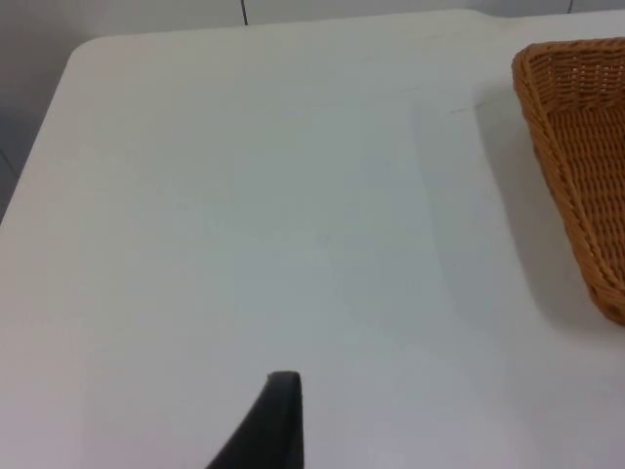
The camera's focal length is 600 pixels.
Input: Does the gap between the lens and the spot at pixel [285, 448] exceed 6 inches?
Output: No
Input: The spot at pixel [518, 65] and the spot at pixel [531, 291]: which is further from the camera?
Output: The spot at pixel [518, 65]
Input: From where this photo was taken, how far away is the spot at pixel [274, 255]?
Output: Approx. 19.7 inches
